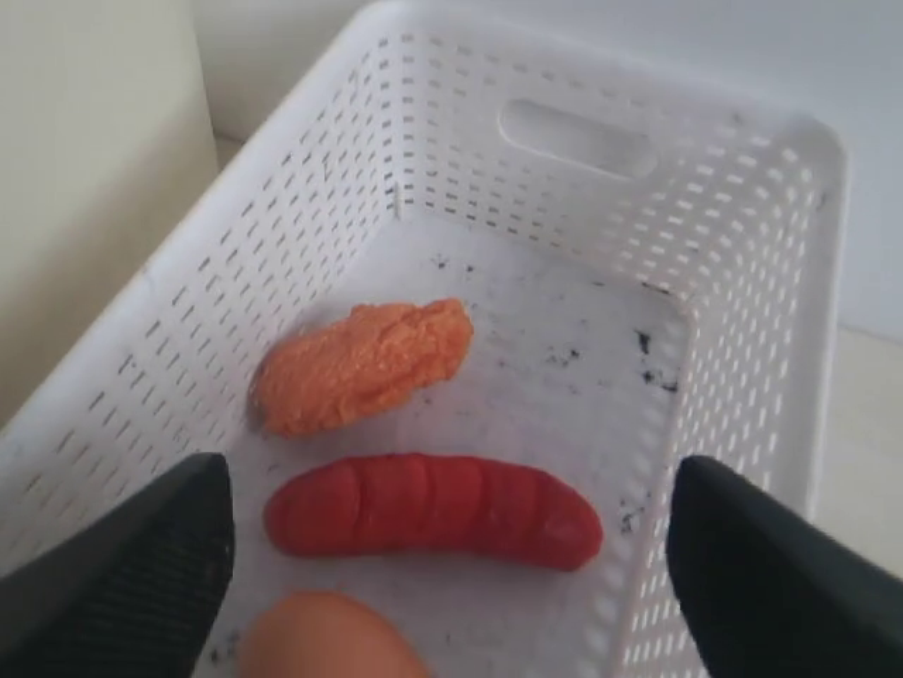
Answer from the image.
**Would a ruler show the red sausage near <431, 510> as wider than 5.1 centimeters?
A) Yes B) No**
B

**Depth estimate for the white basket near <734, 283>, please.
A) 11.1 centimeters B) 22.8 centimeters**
B

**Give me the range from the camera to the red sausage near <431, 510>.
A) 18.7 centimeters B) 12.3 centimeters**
A

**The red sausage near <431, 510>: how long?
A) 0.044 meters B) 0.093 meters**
B

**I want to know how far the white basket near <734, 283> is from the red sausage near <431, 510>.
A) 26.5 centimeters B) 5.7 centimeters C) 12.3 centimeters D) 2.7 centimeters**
C

